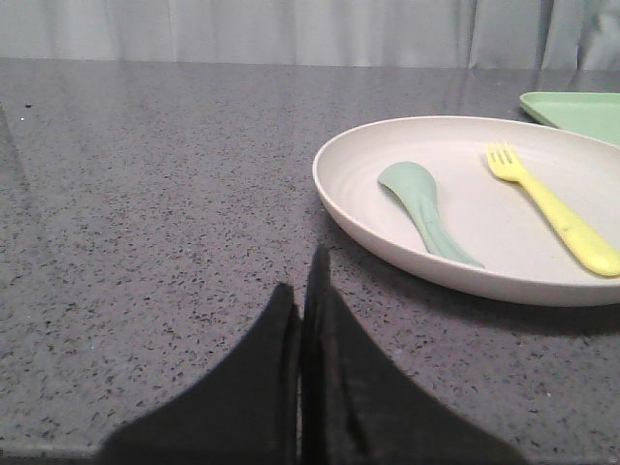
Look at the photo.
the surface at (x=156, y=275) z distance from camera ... 24.5 centimetres
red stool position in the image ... not in this picture
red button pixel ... not in frame
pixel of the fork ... (x=552, y=208)
